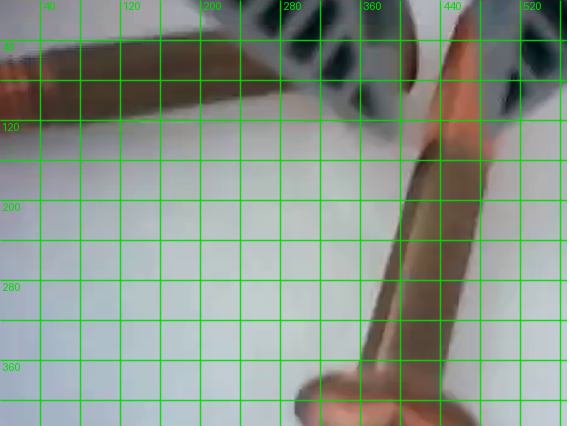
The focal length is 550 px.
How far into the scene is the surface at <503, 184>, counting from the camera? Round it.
approximately 0.15 metres
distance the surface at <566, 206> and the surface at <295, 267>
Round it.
approximately 0.07 metres
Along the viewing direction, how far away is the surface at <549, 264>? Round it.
approximately 0.15 metres
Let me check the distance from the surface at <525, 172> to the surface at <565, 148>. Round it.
approximately 0.01 metres
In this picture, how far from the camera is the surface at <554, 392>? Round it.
approximately 0.16 metres
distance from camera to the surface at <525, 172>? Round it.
approximately 0.15 metres
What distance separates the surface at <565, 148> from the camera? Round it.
approximately 0.14 metres
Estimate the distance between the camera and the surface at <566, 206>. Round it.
approximately 0.15 metres
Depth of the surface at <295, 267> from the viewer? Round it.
approximately 0.15 metres
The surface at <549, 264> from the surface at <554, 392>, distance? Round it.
approximately 0.04 metres
